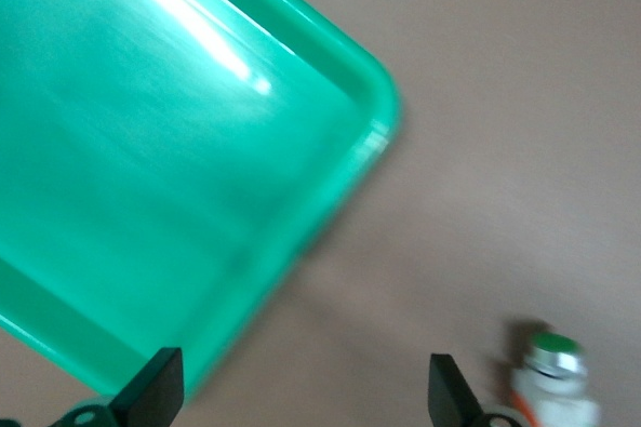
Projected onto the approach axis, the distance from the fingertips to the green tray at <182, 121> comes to 9.0 cm.
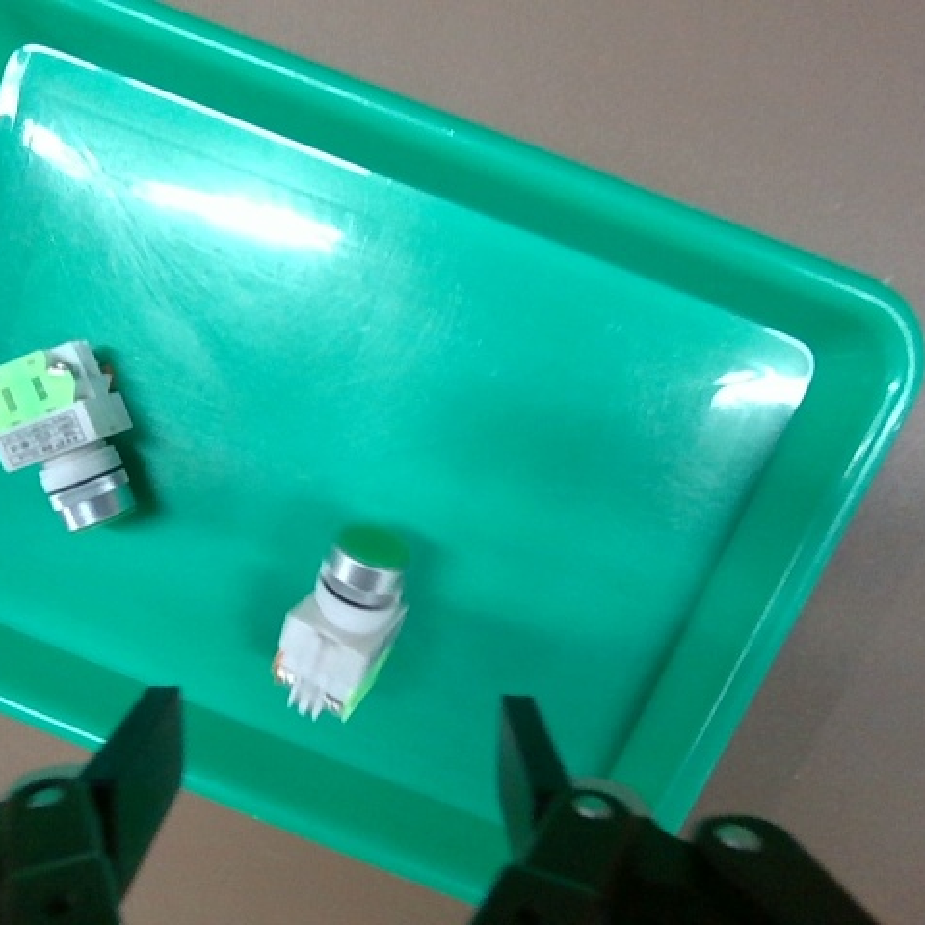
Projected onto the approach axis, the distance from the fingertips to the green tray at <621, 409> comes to 10.2 cm.
